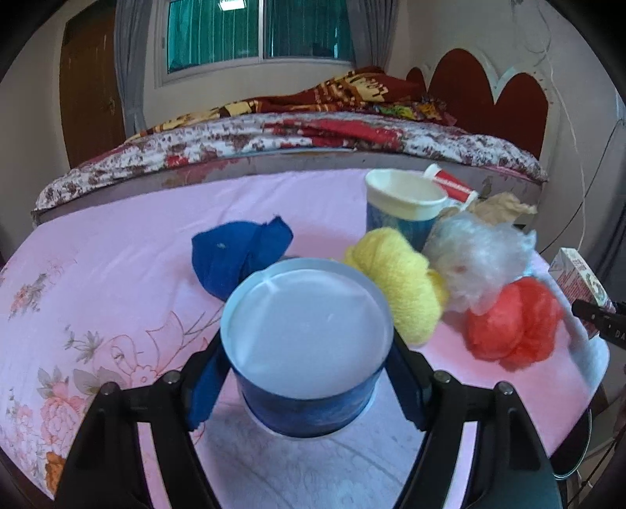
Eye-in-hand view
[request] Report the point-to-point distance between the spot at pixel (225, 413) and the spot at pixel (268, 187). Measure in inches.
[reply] About 13.8 inches, straight-line.
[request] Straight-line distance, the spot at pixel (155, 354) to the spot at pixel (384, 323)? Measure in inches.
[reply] The distance is about 6.5 inches.
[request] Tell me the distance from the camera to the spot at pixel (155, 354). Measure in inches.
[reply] Around 5.9 inches.
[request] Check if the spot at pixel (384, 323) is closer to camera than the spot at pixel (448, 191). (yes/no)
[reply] Yes.
